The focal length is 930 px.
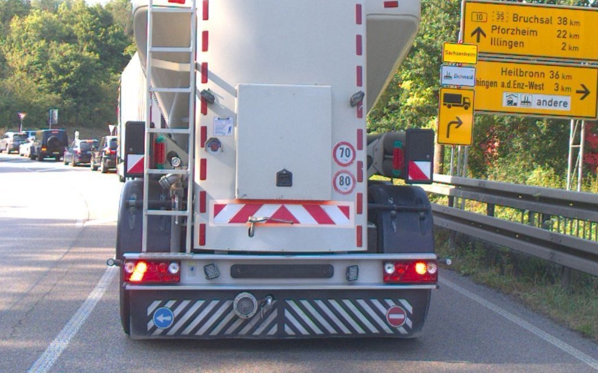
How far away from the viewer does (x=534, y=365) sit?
703 cm

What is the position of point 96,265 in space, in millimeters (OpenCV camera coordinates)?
(-2625, 974, 12117)

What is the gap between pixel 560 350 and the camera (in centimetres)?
750

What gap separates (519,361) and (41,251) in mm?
8739

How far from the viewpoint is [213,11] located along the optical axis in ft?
24.3

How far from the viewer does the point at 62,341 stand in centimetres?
740

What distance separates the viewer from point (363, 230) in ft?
23.7

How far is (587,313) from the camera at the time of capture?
863 centimetres

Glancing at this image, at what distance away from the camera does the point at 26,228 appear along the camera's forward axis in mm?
17399

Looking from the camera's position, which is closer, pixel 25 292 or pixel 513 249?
pixel 25 292

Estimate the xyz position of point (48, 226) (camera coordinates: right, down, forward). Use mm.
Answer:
(-4827, 739, 17962)

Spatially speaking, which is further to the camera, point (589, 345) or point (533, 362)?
point (589, 345)

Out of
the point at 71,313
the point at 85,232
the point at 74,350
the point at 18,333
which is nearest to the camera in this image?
the point at 74,350

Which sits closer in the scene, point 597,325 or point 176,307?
point 176,307

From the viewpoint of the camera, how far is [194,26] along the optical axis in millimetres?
7328

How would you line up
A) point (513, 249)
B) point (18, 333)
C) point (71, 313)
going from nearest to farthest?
point (18, 333)
point (71, 313)
point (513, 249)

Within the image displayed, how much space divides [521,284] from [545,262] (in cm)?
56

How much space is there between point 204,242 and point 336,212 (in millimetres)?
1032

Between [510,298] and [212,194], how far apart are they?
4291mm

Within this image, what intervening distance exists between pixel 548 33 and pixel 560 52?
42cm

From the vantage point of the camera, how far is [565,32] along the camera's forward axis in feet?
58.4

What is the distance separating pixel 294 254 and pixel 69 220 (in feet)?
37.5

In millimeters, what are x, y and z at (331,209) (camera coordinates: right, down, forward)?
(247, 164, 7157)
